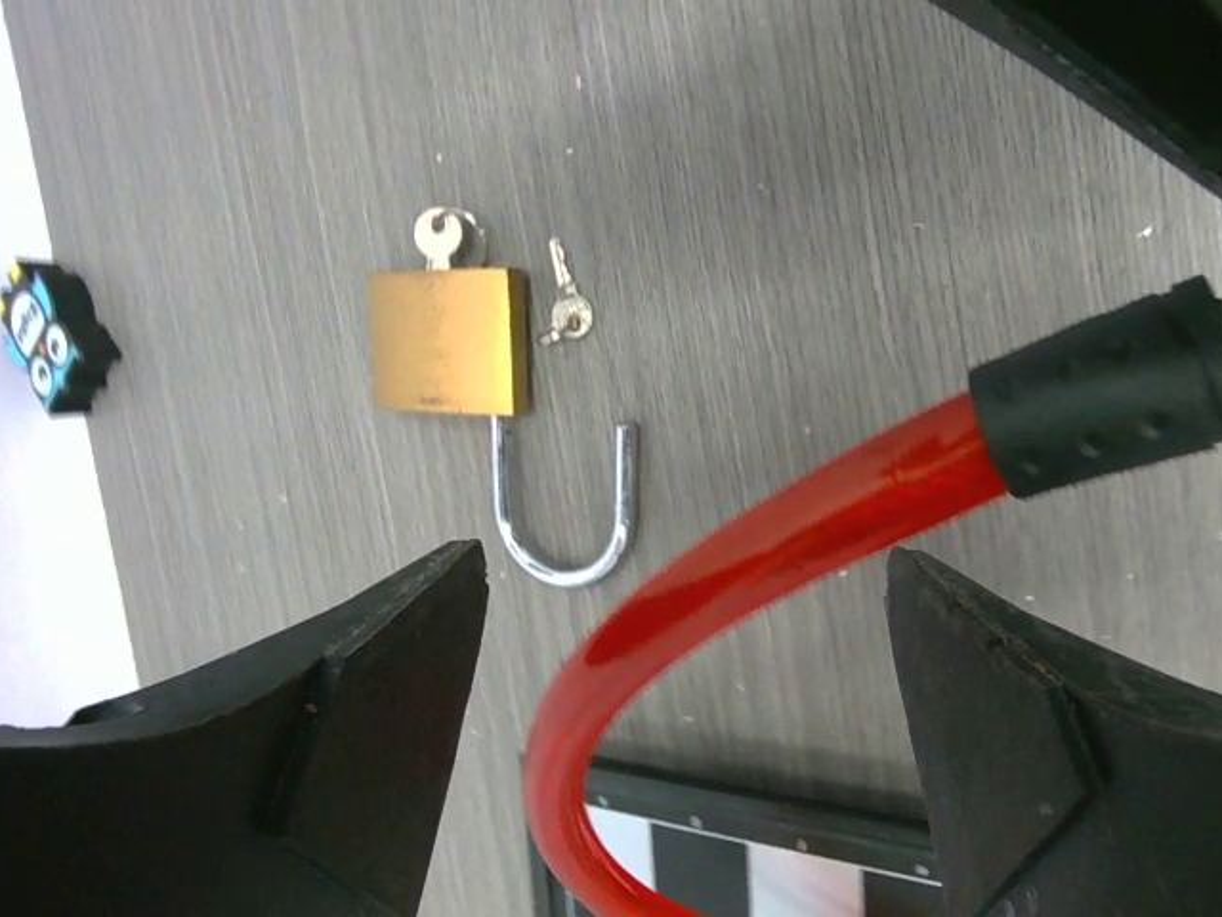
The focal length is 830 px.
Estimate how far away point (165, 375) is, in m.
0.390
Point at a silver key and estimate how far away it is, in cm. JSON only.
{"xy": [571, 310], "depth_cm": 28.0}
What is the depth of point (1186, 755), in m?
0.059
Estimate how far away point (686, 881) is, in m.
0.266
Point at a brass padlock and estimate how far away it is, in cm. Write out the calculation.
Location: (447, 310)
Endpoints: (449, 209), (449, 411)
Size in the image = 411 - 209 = 202 px
Actual size ≈ 7.2 cm
Depth = focal length × actual size / size in the image = 830 × 7.2 / 202 = 29.6 cm
